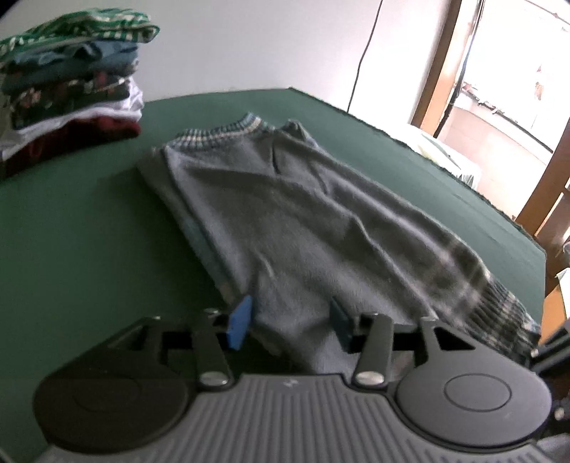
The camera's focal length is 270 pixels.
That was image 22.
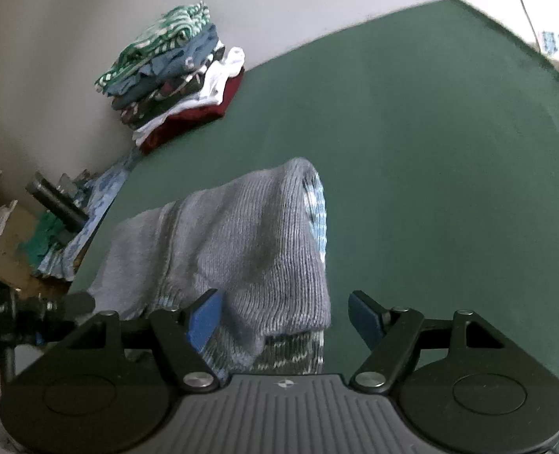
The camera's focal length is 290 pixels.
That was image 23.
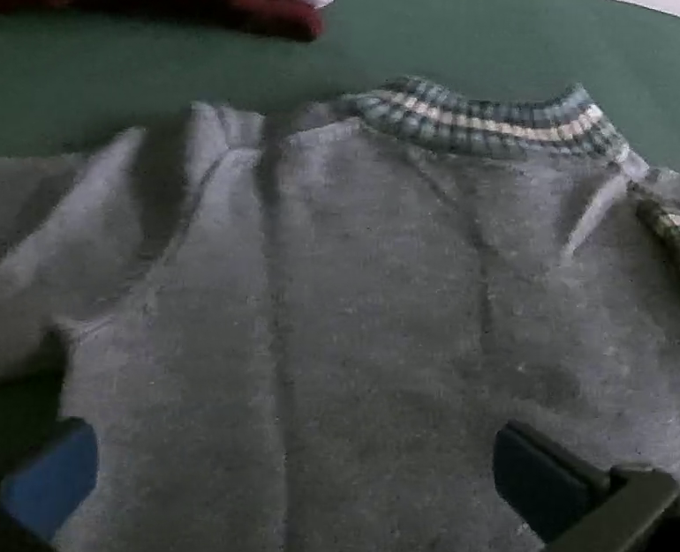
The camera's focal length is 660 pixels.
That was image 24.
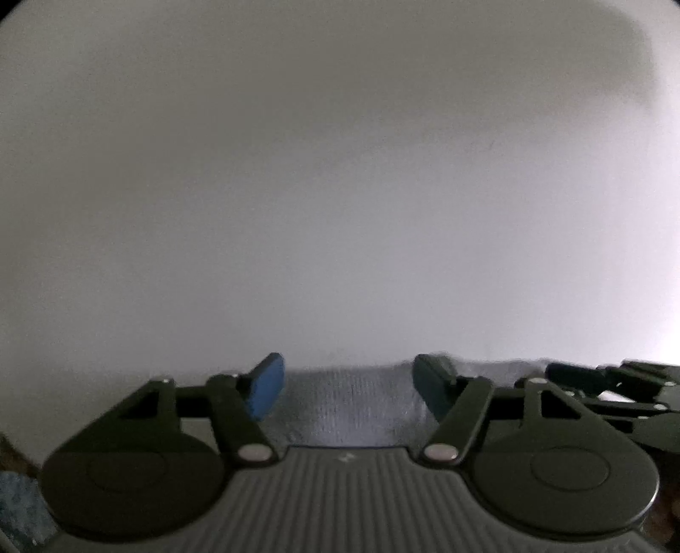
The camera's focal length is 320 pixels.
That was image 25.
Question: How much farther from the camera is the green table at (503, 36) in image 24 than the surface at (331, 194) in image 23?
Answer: 24.5 centimeters

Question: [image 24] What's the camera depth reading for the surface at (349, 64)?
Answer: 40.7 centimeters

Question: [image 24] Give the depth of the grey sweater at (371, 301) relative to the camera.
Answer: 26.8 centimeters

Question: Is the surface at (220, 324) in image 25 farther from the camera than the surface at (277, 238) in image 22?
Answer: yes

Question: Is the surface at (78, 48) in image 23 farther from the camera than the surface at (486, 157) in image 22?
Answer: no

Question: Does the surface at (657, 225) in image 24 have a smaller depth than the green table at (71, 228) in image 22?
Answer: no

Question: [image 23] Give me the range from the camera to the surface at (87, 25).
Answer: 51.1 centimeters

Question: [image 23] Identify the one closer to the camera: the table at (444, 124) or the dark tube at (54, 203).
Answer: the table

